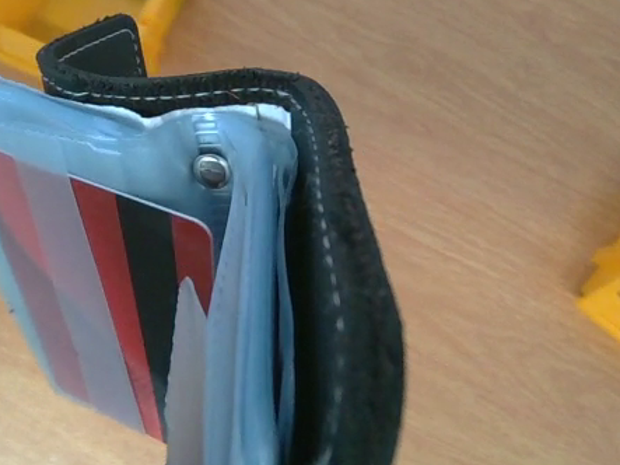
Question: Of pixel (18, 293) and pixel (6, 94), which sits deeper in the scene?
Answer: pixel (18, 293)

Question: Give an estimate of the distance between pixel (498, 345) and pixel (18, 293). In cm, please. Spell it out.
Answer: forty centimetres

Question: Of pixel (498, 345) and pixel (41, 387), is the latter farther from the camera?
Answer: no

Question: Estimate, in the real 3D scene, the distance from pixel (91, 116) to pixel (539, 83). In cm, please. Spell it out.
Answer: forty-nine centimetres

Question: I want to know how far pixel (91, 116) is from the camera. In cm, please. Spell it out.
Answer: nine centimetres

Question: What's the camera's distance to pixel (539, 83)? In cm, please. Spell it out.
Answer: fifty centimetres

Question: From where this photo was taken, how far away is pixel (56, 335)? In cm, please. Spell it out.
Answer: thirteen centimetres

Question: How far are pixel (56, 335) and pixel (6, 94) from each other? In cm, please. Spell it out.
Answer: six centimetres

